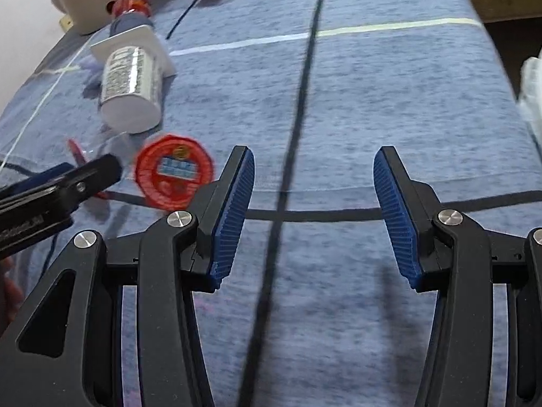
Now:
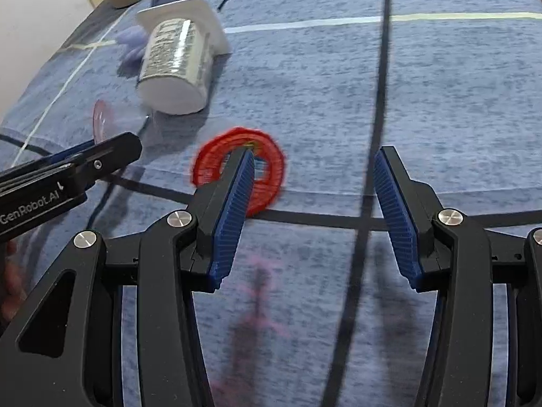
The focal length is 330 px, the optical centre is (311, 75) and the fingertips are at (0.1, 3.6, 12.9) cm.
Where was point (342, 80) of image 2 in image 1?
[269, 92]
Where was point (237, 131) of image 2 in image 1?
[168, 138]
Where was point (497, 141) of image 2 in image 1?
[406, 140]
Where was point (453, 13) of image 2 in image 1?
[376, 24]
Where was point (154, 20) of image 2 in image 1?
[107, 49]
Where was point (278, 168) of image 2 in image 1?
[207, 170]
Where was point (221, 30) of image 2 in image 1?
[167, 54]
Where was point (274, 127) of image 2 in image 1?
[209, 137]
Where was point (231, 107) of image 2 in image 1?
[175, 121]
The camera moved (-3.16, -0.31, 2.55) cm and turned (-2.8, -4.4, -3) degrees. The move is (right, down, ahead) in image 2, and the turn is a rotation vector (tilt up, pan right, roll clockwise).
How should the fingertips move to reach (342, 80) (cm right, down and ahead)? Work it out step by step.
Match in image 1: (269, 92)
Lens distortion: small
Without the rotation = (269, 92) rotated by (2.8, 4.4, 3) degrees = (294, 74)
Parallax in x = 294 - 342 = -48 px
Pixels from centre = 294 - 311 = -17 px
Depth = (focal length * move right - pixels from centre * move ahead) / parallax = (330 * (-3.16) - (-17) * 2.55) / (-48) = (-1042.8 - (-43.35)) / (-48) = -999.45 / (-48) = 20.8 cm
Right of the camera = (x - centre x) * depth / focal length = (342 - 311) * 20.8 / 330 = 2.0 cm
Down from the camera = (y - centre y) * depth / focal length = (80 - 75) * 20.8 / 330 = 0.3 cm
Offset = (right, down, depth) - fingertips = (2.0, 0.3, 20.8) - (0.1, 3.6, 12.9) = (1.9, -3.3, 7.9) cm
Would closing now pinch that exact spot? no
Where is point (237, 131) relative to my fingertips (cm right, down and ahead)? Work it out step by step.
Match in image 1: (168, 138)
Lens distortion: too large to triangulate
Depth: about 14.1 cm
Right of the camera = (x - centre x) * depth / focal length = (237 - 311) * 14.1 / 330 = -3.2 cm
Down from the camera = (y - centre y) * depth / focal length = (131 - 75) * 14.1 / 330 = 2.4 cm
Offset = (right, down, depth) - fingertips = (-3.2, 2.4, 14.1) - (0.1, 3.6, 12.9) = (-3.3, -1.2, 1.2) cm
Would closing now pinch that exact spot? maybe
